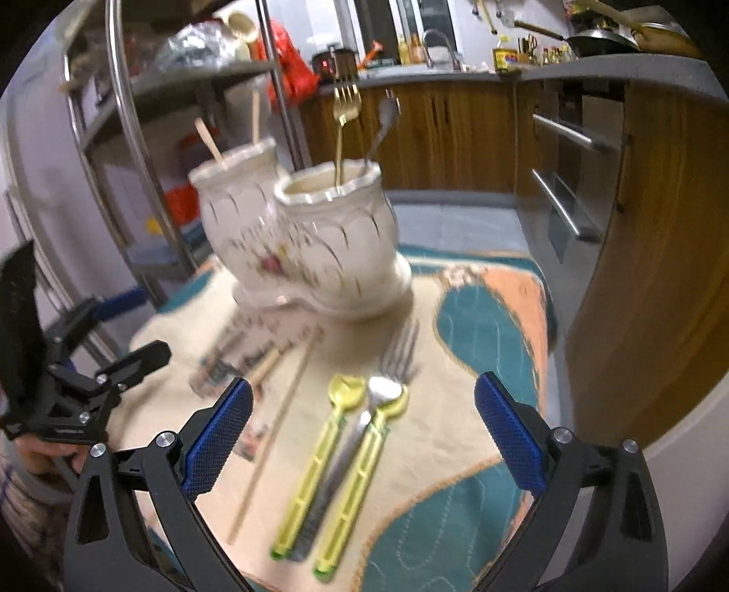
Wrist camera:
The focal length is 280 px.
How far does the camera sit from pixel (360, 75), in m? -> 1.420
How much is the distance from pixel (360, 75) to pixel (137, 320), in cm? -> 186.7
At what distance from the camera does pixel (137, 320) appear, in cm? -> 69.0
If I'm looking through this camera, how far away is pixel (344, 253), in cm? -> 18.6
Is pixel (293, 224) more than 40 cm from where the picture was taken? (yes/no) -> no
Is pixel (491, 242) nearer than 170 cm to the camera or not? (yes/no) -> yes
